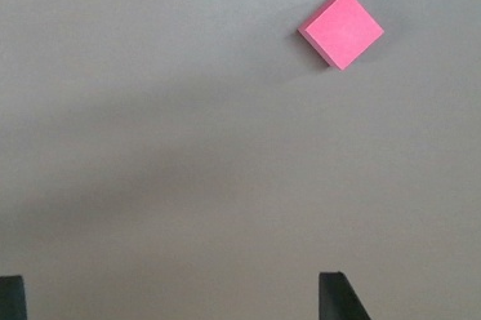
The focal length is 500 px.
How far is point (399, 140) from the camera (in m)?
0.591
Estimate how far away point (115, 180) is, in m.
0.610
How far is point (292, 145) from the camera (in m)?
0.596
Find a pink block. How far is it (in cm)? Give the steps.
Pixel: (339, 29)
Edge pixels: (320, 8), (362, 52)
Span in the image = √((362 − 320)² + (52 − 8)²) = 61 px
True span ≈ 6.4 cm
Depth = focal length × true span / span in the image = 500 × 6.4 / 61 = 52.5 cm
